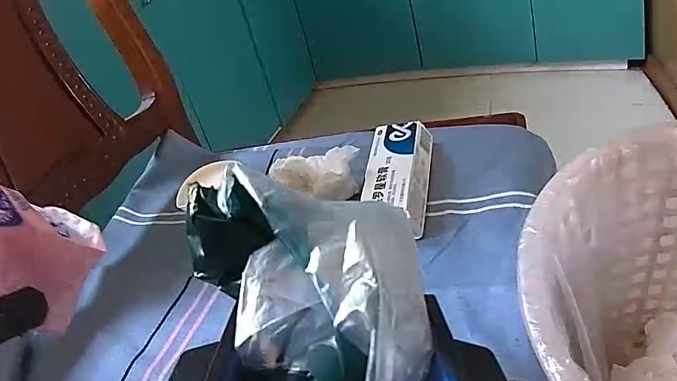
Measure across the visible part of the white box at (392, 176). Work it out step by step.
Actual size ≈ 5.4 cm
Opposite edges: (364, 173), (429, 181)
Size in pixels = √((429 − 364)² + (181 − 173)²) = 65 px
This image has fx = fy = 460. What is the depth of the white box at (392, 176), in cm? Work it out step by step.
Depth = focal length × actual size ÷ size in pixels = 460 × 5.4 ÷ 65 = 38.2 cm
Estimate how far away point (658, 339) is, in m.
0.298
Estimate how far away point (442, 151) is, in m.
0.402
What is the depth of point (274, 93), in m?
1.467
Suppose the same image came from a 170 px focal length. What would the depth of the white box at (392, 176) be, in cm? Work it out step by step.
Depth = focal length × actual size ÷ size in pixels = 170 × 5.4 ÷ 65 = 14.1 cm
